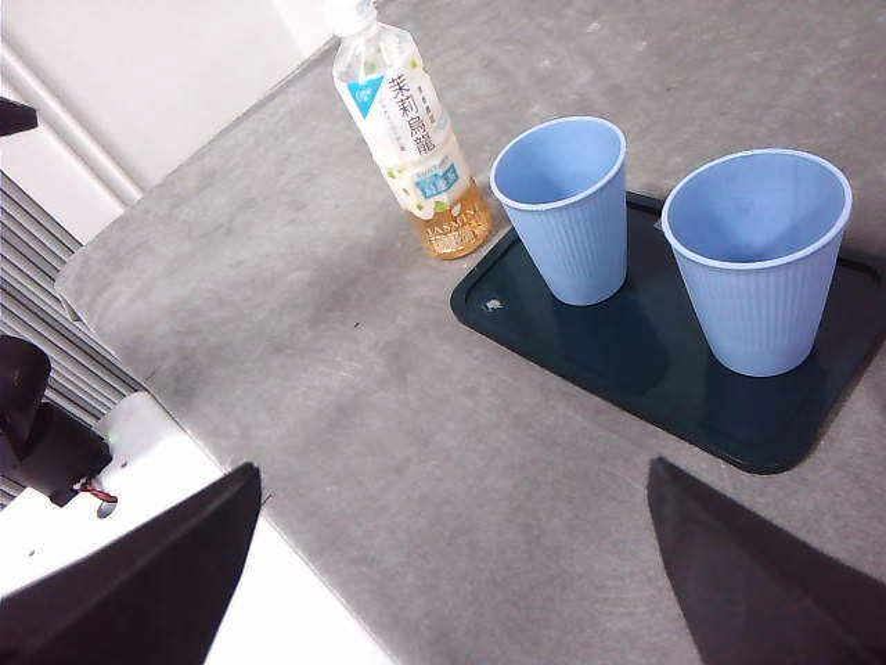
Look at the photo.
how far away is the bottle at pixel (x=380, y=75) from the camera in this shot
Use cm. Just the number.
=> 38.9
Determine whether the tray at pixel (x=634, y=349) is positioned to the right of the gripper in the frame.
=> Yes
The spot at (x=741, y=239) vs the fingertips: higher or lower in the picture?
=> Higher
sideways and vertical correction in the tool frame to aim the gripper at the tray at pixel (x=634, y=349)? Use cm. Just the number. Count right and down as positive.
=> (11.7, 8.6)
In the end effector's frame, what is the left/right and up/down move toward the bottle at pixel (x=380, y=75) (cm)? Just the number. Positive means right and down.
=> (-4.6, -7.9)
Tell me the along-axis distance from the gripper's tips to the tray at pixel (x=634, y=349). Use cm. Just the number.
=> 26.8
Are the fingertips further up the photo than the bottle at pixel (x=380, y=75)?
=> No
